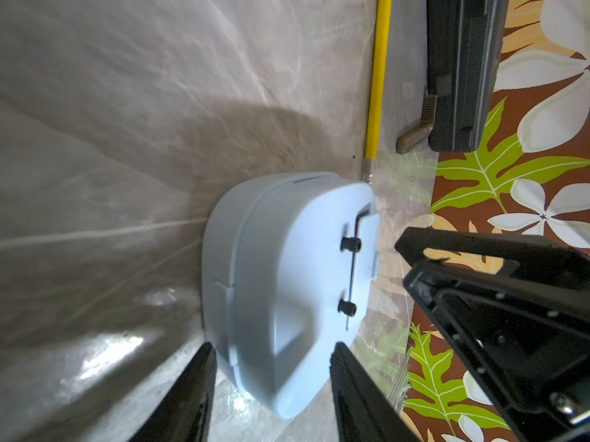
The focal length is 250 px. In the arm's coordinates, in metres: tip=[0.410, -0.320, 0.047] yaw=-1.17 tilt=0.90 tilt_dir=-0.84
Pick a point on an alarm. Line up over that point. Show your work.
Alarm: pixel (284, 268)
Where the gripper would land: (273, 359)
Gap right in the picture: about -0.005 m (measured in the arm's xy plane; from this camera angle, the point appears right of the landing spot)
Gap up in the picture: about 0.038 m
Picture right, in the arm's axes = (cos(yaw), sin(yaw)) = (cos(-1.17), sin(-1.17)) = (0.390, -0.921)
Picture up, in the arm's axes = (-sin(yaw), cos(yaw)) = (0.921, 0.390)
Move = gap right * picture right + gap up * picture up = -0.005 * (0.390, -0.921) + 0.038 * (0.921, 0.390) = (0.033, 0.019) m
Goal = tip + move = (0.410, -0.320) + (0.033, 0.019) = (0.443, -0.301) m
Distance to move = sqrt(0.033^2 + 0.019^2) = 0.038 m
Lined up before moving (within 0.02 m)? 0.038 >= 0.02, so no
